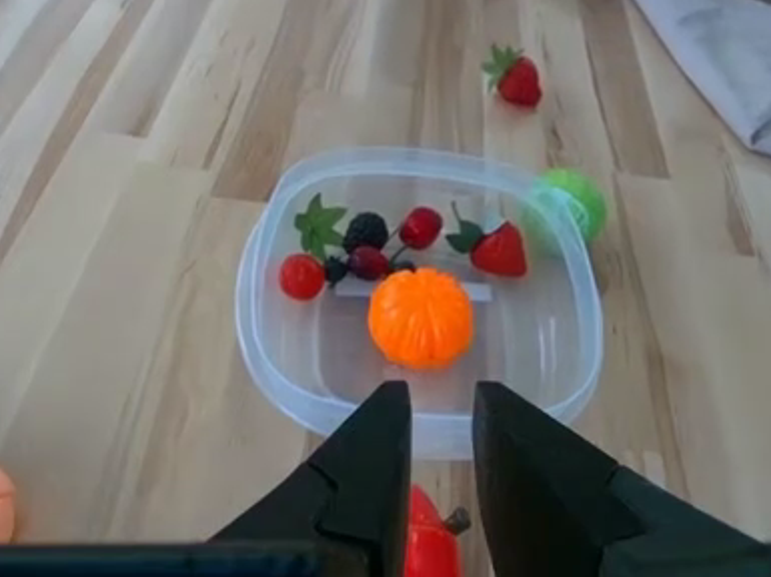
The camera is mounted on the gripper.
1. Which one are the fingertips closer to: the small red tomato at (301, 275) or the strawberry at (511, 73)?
The small red tomato.
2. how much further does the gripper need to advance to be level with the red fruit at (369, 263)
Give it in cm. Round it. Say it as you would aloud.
Twenty-four centimetres.
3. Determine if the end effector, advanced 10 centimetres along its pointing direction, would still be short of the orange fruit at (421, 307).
Yes.
